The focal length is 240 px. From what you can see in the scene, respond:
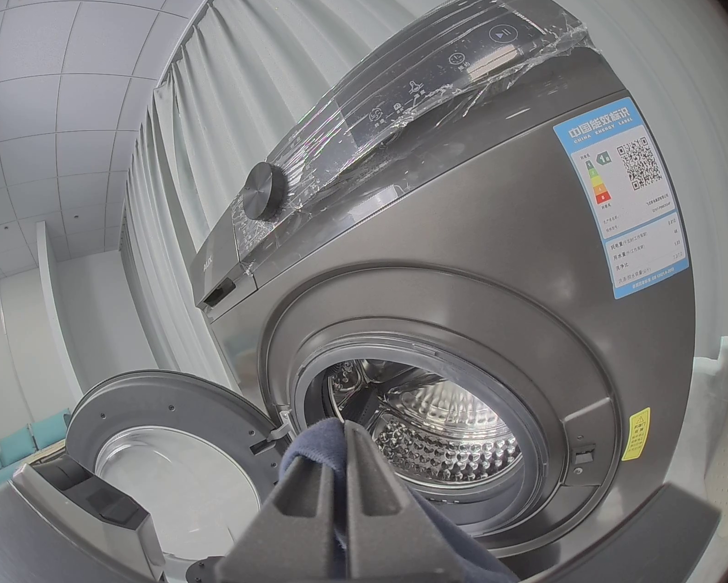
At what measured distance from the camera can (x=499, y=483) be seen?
247 mm

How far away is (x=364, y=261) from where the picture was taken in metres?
0.193

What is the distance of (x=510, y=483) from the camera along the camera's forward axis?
0.750ft

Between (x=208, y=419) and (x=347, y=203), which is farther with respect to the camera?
(x=208, y=419)

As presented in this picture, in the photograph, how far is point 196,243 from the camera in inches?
45.19

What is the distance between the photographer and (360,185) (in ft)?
0.573

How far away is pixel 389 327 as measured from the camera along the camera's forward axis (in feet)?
0.699

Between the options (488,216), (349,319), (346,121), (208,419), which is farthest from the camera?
(208,419)

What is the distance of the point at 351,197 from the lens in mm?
182

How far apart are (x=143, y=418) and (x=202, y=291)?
0.229m

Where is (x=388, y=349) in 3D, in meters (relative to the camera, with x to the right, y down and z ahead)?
(0.022, 0.052, 0.209)

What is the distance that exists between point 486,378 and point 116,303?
4443mm

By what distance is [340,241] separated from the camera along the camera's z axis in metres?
0.199

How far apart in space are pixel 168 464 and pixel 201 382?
152 mm

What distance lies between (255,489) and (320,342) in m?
0.291

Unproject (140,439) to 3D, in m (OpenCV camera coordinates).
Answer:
(-0.335, 0.230, 0.229)

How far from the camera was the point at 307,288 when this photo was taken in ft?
0.804

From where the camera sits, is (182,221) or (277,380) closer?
(277,380)

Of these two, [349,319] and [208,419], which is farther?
[208,419]

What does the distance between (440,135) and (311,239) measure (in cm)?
13.5

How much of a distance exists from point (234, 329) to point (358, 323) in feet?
0.742

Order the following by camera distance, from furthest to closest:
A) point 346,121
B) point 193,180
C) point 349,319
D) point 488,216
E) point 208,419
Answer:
1. point 193,180
2. point 208,419
3. point 349,319
4. point 346,121
5. point 488,216

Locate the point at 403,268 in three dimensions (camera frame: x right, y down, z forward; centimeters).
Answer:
(3.1, -1.8, 18.7)
